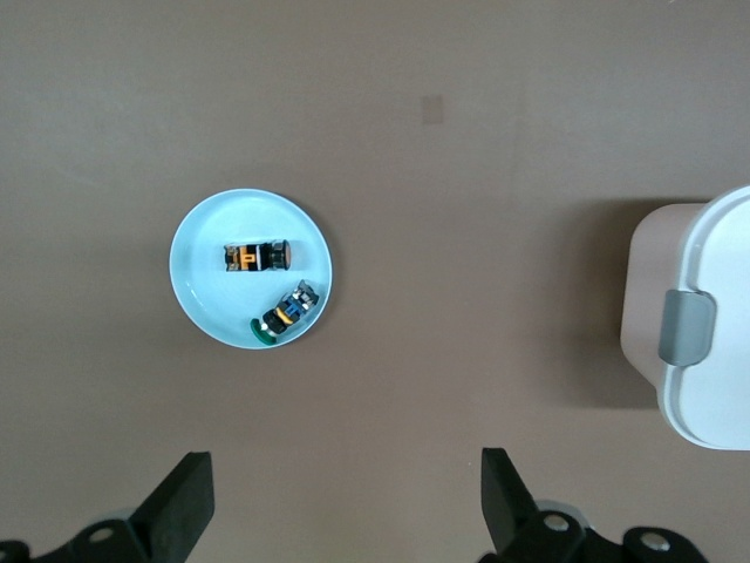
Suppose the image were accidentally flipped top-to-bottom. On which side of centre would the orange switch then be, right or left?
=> left
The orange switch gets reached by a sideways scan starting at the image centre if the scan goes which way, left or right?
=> left
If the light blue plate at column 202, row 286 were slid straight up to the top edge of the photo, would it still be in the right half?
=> no
